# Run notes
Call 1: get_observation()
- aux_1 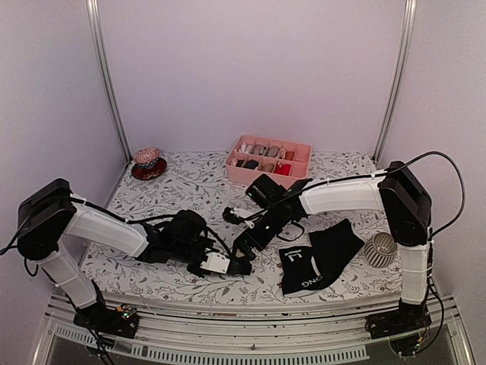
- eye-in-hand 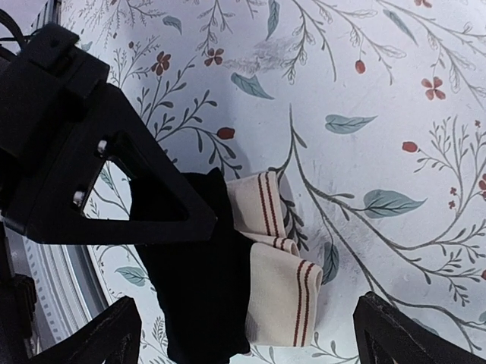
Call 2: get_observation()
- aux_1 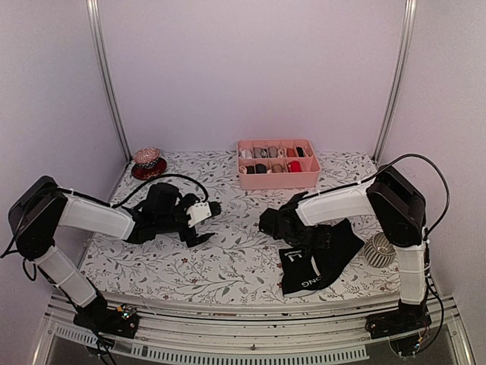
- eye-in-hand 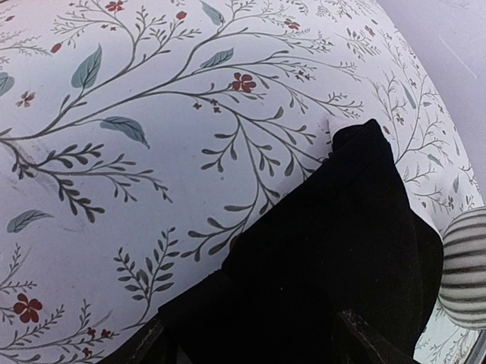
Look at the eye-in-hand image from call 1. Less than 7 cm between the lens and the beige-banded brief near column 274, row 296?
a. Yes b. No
b
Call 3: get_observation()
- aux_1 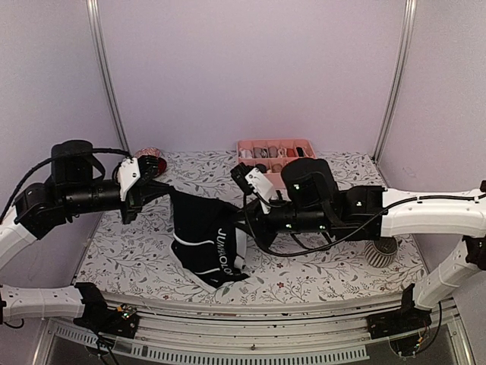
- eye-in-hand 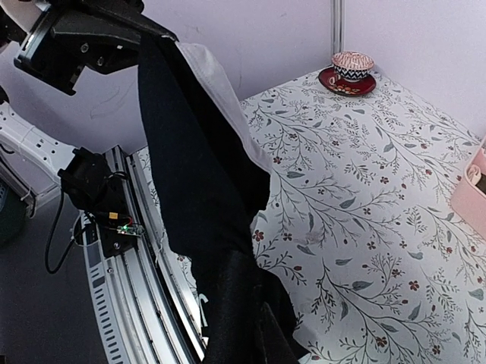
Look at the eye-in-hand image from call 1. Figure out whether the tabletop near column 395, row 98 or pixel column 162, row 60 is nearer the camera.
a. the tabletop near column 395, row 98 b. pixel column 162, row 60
a
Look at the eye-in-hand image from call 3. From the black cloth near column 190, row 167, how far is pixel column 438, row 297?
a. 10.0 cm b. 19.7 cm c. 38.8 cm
c
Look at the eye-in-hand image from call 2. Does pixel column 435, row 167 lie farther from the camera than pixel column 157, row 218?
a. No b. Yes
b
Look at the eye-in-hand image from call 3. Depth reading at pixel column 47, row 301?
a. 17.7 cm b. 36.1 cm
b
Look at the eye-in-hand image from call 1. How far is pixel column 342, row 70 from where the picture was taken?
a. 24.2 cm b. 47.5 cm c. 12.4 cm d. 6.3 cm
c
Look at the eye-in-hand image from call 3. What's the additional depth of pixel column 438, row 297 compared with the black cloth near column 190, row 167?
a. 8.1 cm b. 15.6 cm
b
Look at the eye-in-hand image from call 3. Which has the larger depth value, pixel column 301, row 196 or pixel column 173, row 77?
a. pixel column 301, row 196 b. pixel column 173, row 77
a
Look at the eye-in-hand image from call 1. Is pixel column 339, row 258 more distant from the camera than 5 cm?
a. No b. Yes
b
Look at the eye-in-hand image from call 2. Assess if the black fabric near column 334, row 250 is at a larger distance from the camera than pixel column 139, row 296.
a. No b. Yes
b
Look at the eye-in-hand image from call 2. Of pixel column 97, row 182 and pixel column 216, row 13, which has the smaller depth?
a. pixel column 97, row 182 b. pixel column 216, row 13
a
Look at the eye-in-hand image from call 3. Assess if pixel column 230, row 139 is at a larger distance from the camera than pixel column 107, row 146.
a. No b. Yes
a
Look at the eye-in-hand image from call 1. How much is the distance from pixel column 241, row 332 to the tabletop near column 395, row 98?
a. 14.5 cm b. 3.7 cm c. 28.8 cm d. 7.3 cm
a
